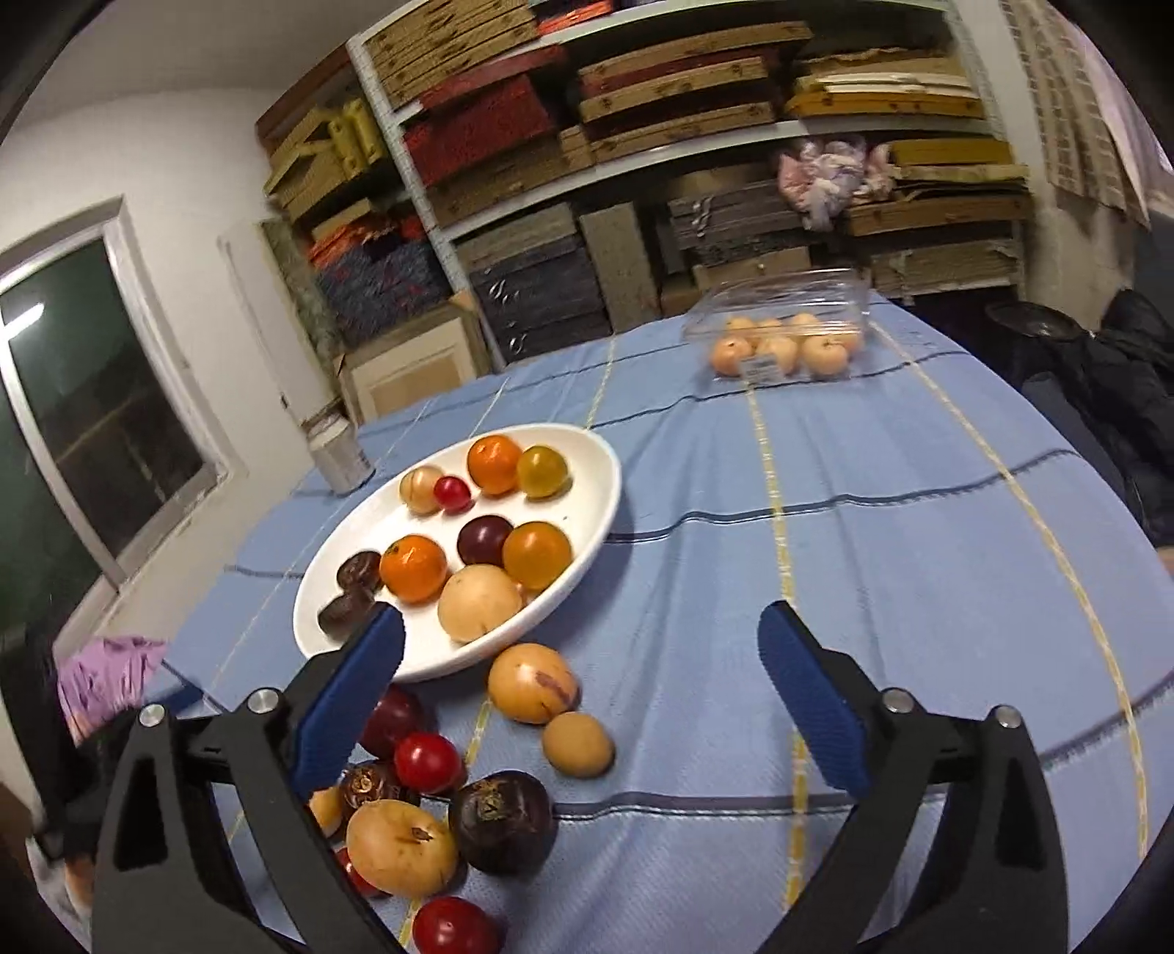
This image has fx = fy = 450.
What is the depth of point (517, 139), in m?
0.95
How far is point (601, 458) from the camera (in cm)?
30.3
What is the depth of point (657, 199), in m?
1.14
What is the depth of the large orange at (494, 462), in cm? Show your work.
Physical size: about 4.7 cm
Edges: (494, 434), (494, 494)
Apparent size = 494 - 434 = 60 px
Depth = focal length * physical size / apparent size = 450 * 4.7 / 60 = 35.2 cm
